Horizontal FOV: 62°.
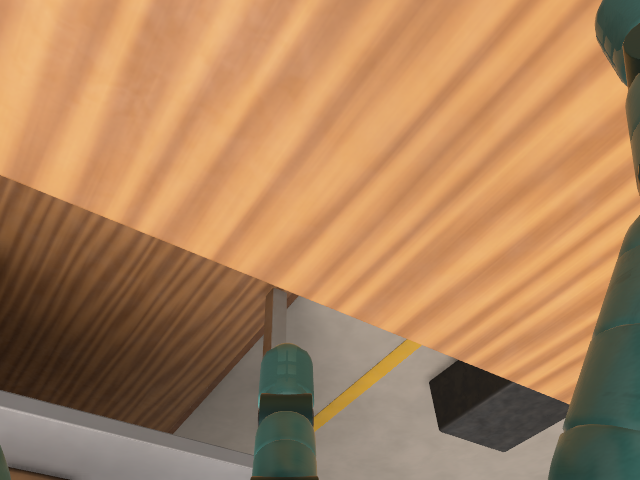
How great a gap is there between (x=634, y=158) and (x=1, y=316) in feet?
6.24

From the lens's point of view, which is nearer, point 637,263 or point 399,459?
point 637,263

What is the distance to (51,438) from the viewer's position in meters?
1.05

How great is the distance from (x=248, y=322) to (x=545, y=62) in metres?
1.42

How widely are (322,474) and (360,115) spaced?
100.59 inches

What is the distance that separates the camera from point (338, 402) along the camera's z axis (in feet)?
7.28

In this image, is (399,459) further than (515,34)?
Yes

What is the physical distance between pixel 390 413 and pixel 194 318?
1.05m

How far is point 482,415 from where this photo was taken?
1.91m

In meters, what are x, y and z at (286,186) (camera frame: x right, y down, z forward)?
(-0.032, -0.050, 0.505)

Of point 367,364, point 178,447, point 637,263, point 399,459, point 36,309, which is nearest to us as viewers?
point 637,263

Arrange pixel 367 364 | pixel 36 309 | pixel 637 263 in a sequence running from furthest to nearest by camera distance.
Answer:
pixel 367 364 → pixel 36 309 → pixel 637 263

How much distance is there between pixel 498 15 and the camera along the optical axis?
0.40 meters

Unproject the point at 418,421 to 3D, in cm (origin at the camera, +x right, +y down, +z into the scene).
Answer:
(43.2, 79.6, 235.3)

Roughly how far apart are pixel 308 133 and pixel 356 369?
1.72 meters

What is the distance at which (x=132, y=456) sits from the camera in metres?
1.11

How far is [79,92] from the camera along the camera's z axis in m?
0.43

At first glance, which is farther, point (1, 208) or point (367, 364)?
point (367, 364)

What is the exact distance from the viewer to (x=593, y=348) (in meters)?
0.07

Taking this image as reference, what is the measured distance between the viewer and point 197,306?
1.66m

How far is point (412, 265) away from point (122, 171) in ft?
1.01

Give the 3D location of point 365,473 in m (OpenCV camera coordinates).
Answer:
(0.227, 1.167, 2.681)

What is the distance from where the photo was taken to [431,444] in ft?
8.20
